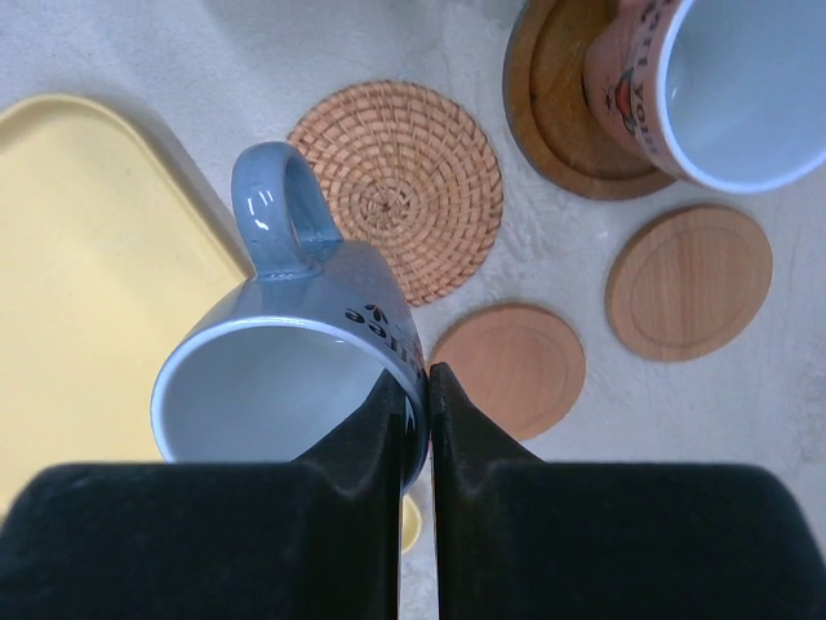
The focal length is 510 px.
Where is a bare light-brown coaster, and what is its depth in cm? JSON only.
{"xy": [689, 280], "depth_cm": 26.8}
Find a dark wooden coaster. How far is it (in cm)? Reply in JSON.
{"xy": [558, 134], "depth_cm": 22.8}
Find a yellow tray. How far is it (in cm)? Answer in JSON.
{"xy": [112, 265], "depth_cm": 24.1}
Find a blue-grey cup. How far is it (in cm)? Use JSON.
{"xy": [291, 351], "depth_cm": 16.1}
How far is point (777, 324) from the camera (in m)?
0.292
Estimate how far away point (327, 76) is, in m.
0.218
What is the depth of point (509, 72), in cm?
21.6
